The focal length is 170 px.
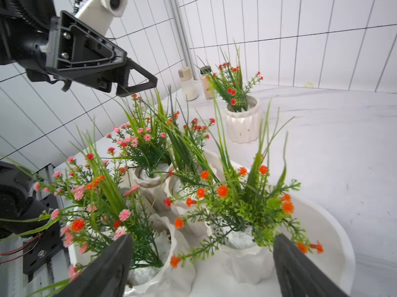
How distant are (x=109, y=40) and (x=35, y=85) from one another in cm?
52.6

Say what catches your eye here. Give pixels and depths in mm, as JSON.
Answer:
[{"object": "orange-flowered pot", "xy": [244, 246], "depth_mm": 177}]

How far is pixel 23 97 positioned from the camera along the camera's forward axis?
21.18 inches

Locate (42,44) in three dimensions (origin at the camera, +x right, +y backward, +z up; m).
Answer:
(-0.227, -0.248, 0.141)

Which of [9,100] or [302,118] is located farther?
[9,100]

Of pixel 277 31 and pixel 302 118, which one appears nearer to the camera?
pixel 302 118

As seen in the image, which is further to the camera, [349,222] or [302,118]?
[302,118]

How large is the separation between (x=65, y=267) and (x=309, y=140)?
0.53 m

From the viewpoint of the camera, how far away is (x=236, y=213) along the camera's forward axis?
13.7 centimetres

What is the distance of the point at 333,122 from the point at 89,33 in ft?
1.59

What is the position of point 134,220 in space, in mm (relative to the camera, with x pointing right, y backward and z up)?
(-68, -178, -71)

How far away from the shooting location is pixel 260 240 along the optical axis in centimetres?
13.3

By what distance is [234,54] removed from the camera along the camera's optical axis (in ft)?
2.25

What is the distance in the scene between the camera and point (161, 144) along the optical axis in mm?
279

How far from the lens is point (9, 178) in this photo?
0.31m

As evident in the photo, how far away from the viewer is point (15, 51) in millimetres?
242

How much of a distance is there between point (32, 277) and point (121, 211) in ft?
0.96

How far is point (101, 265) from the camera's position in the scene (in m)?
0.07
